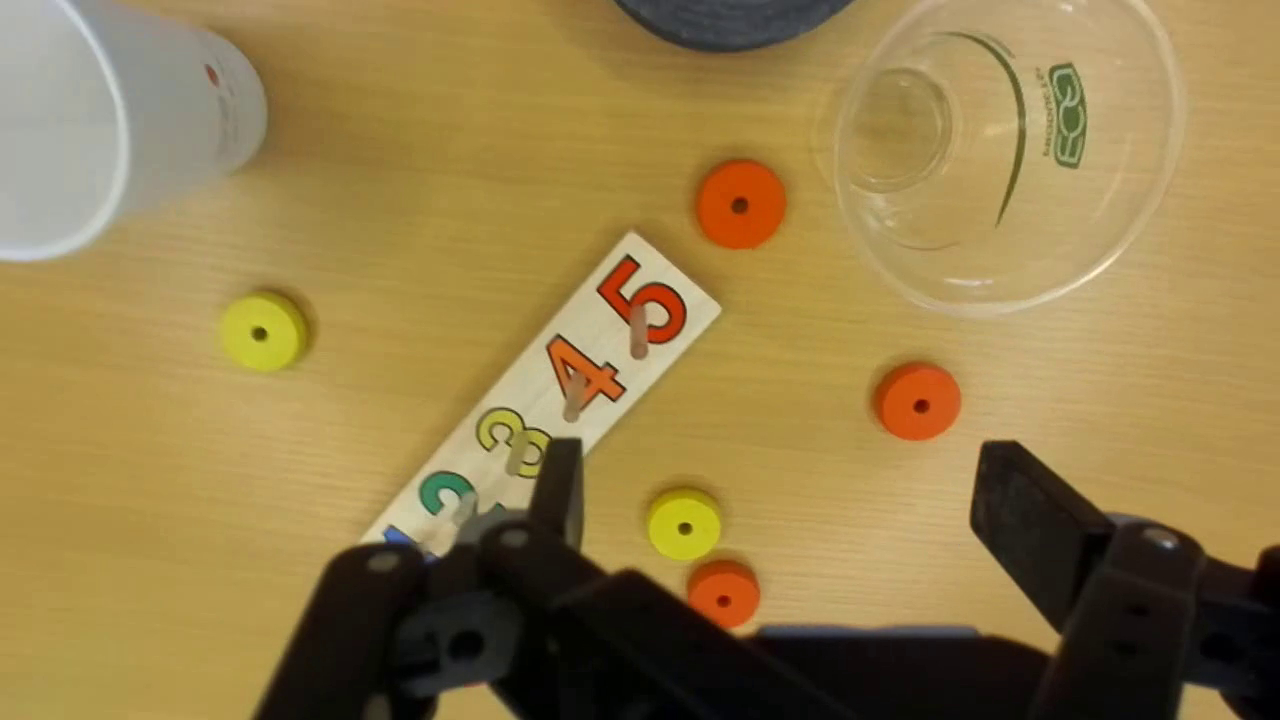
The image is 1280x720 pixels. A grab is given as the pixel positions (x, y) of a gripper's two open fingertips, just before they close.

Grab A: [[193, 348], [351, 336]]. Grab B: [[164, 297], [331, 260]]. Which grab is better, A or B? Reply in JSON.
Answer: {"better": "A", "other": "slips"}

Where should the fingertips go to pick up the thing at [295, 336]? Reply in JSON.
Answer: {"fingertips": [[199, 320], [336, 324]]}

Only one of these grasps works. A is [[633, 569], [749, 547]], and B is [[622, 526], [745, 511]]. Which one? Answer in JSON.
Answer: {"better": "B", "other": "slips"}

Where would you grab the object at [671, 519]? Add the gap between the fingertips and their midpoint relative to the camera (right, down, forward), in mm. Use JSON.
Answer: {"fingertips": [[627, 522], [739, 517]], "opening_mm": 56, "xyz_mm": [20, 78, 367]}

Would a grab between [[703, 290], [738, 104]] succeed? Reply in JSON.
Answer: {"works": false, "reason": "blocked"}

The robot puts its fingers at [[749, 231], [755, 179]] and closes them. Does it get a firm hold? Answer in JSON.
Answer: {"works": false, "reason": "too_narrow"}

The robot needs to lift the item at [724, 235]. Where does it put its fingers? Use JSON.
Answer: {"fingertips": [[698, 256], [780, 148]]}

